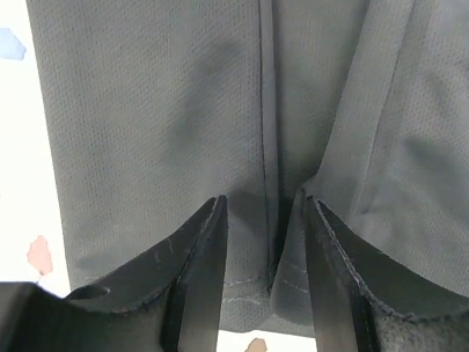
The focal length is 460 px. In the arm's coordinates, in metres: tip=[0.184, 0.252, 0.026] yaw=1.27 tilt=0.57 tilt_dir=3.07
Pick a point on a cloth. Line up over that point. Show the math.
Cloth: at (145, 20)
Where the gripper would land: (269, 195)
Gap right in the image ~ -0.041 m
Gap up in the image ~ 0.058 m
Image right, in the arm's axes = (cos(yaw), sin(yaw)) = (cos(1.27), sin(1.27)) = (0.296, 0.955)
Image up, in the arm's axes = (-sin(yaw), cos(yaw)) = (-0.955, 0.296)
Move = gap right * image right + gap up * image up = -0.041 * (0.296, 0.955) + 0.058 * (-0.955, 0.296) = (-0.068, -0.022) m
Goal = tip + move = (0.184, 0.252) + (-0.068, -0.022) = (0.116, 0.230) m
Length of the move = sqrt((-0.068)**2 + (-0.022)**2) = 0.071 m
Lined up already (within 0.02 m)? 0.071 >= 0.02, so no
